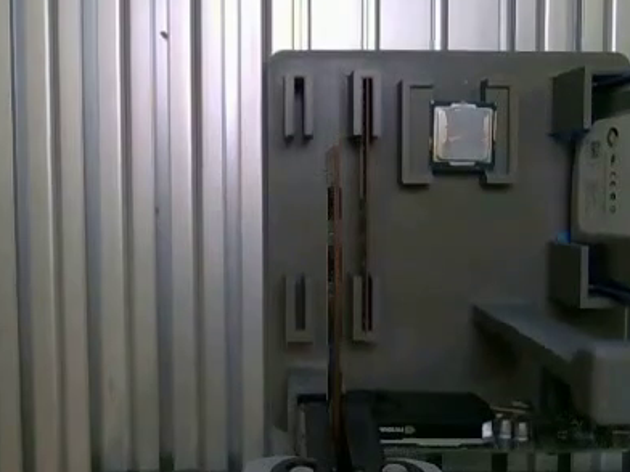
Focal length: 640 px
Q: Jaw opening for the processor chip at (465, 124)? [millimetres] Tell me briefly.
A: I'd say 34mm.
Q: How far away from the viewer does the processor chip at (465, 124) sit? [millimetres] Tell me briefly.
A: I'd say 342mm.
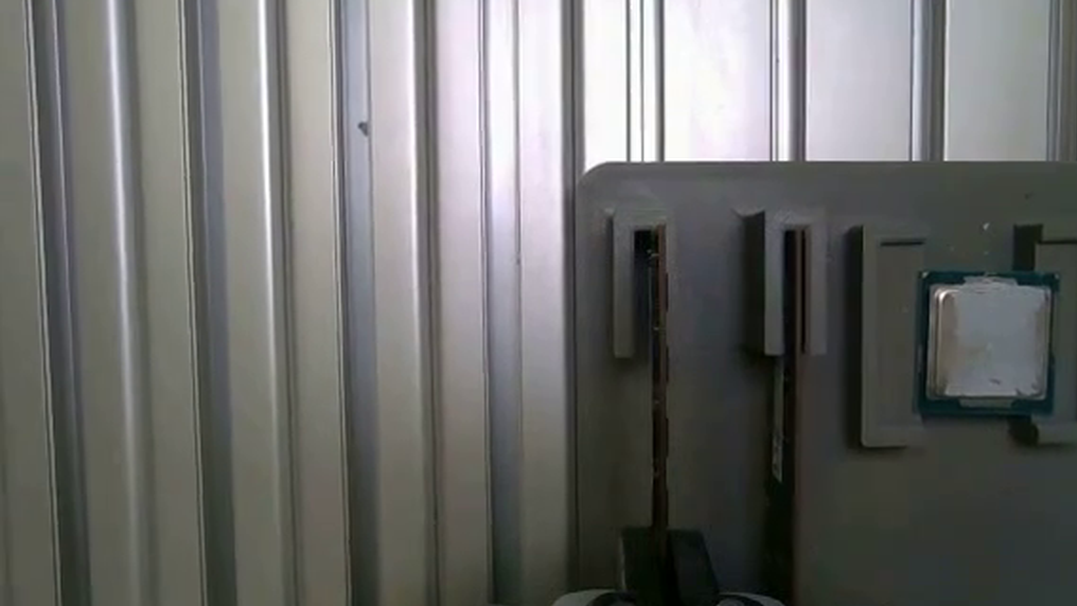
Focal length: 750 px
Q: Jaw opening for the square processor at (987, 322)? [millimetres] Tell me briefly.
A: I'd say 35mm.
Q: How far away from the viewer does the grey holder plate at (981, 529) sit? [millimetres] Tell me briefly.
A: I'd say 204mm.
